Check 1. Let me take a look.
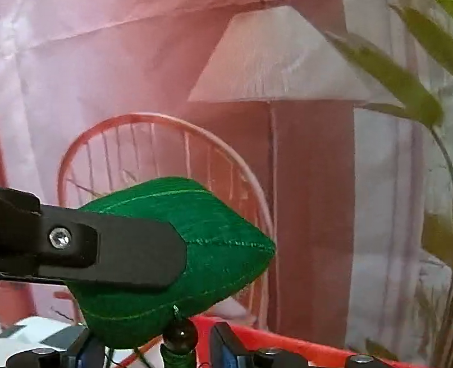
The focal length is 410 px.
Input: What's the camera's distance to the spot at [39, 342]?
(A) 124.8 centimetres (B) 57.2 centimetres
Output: B
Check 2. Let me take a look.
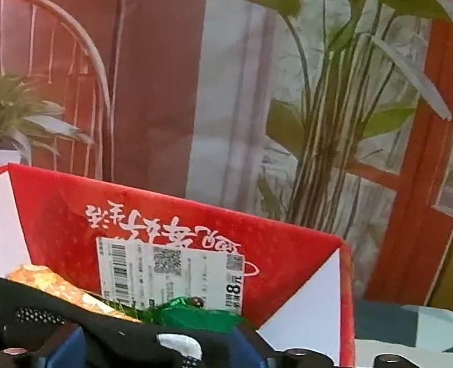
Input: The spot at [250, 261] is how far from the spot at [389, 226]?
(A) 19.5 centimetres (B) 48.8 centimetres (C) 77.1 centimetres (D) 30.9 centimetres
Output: D
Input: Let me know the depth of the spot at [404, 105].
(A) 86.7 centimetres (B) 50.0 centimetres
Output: B
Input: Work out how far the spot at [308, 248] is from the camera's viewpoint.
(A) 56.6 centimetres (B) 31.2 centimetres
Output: B
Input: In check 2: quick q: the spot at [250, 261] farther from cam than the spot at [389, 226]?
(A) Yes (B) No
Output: B
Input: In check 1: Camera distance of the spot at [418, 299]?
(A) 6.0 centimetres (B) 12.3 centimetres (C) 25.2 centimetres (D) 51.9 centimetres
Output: D
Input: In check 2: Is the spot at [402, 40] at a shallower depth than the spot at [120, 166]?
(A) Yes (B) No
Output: A
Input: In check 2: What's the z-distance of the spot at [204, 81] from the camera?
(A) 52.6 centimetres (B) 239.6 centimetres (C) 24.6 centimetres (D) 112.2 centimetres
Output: A
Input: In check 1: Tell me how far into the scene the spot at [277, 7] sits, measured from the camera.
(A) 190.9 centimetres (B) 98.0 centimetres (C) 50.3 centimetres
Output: C
